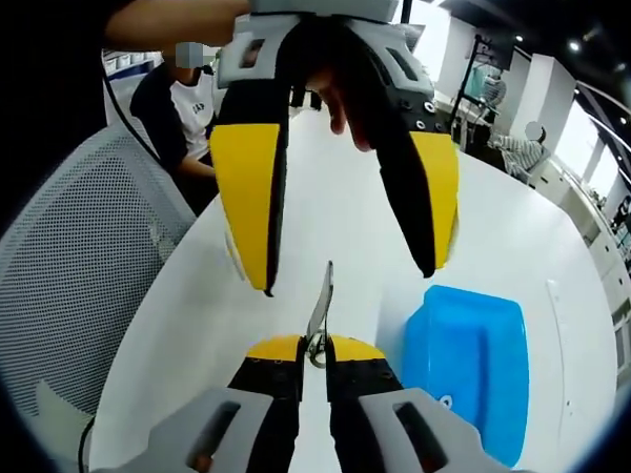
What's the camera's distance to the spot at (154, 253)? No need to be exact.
21 cm

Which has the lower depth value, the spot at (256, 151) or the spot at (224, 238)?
the spot at (256, 151)

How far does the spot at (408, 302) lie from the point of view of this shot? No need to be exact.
20 cm

